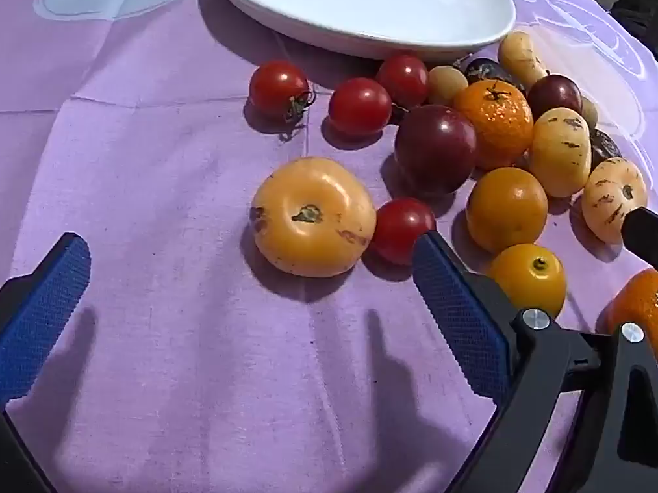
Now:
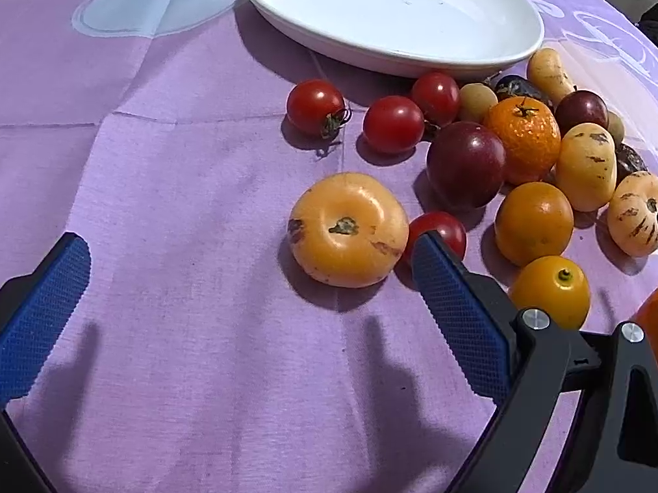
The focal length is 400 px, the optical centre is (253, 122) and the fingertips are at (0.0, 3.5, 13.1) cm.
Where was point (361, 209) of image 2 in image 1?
[325, 196]
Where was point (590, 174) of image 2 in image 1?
[564, 160]
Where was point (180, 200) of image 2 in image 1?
[141, 187]
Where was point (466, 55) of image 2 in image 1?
[435, 37]
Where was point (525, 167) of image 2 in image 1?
[497, 151]
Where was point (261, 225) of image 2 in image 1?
[223, 212]
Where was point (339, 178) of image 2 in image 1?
[303, 164]
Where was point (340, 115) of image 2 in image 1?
[304, 98]
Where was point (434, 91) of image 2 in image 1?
[402, 74]
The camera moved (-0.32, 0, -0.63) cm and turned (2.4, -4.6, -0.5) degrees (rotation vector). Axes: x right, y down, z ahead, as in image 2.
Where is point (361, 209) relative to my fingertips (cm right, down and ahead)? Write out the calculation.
In image 1: (325, 196)
Lens distortion: small
Without the rotation = (325, 196) rotated by (-2.4, 4.6, 0.5) degrees = (359, 216)
Shift in y = 216 - 209 = 7 px, too small to triangulate
Depth ≈ 13.7 cm
Right of the camera ≈ 3.9 cm
Down from the camera ≈ 3.1 cm
From the fingertips = (right, down, depth) - fingertips = (3.9, 3.1, 13.7) - (0.0, 3.5, 13.1) = (3.9, -0.4, 0.6) cm
Between the fingers? maybe
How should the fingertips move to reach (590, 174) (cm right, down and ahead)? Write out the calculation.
In image 1: (564, 160)
Lens distortion: too large to triangulate
Depth ≈ 14.2 cm
Right of the camera ≈ 16.4 cm
Down from the camera ≈ 2.5 cm
From the fingertips = (right, down, depth) - fingertips = (16.4, 2.5, 14.2) - (0.0, 3.5, 13.1) = (16.4, -1.0, 1.1) cm
Between the fingers? no
